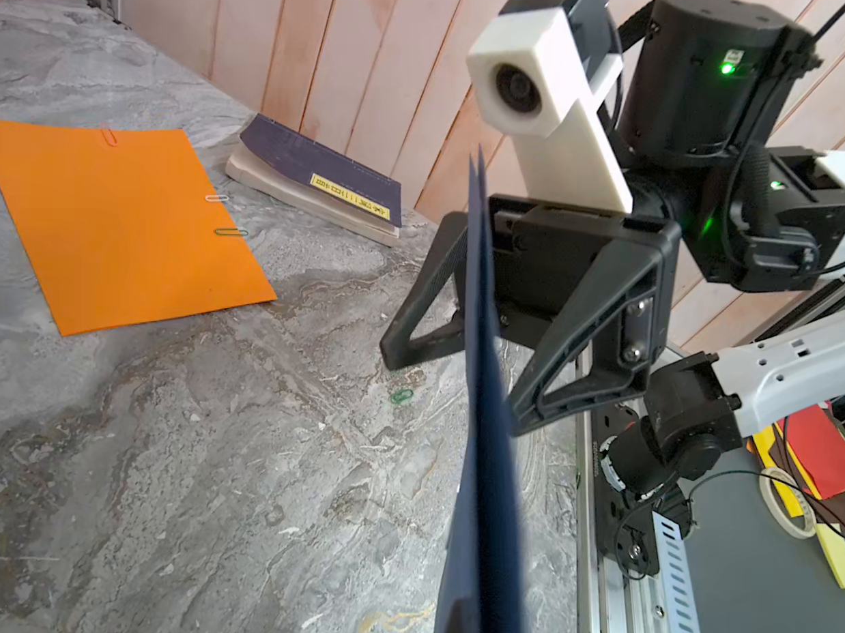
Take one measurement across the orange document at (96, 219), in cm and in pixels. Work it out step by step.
True span ≈ 15.9 cm
Opposite edges: (25, 250), (206, 174)
Apparent span = sqrt((206 - 25)^2 + (250 - 174)^2) = 196 px
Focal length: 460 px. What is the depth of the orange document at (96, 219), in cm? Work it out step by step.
Distance = focal length * true span / apparent span = 460 * 15.9 / 196 = 37.3 cm
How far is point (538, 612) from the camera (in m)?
0.358
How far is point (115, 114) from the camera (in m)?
0.438
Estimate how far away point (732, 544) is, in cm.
52.5
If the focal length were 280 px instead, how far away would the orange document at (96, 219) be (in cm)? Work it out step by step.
Distance = focal length * true span / apparent span = 280 * 15.9 / 196 = 22.7 cm
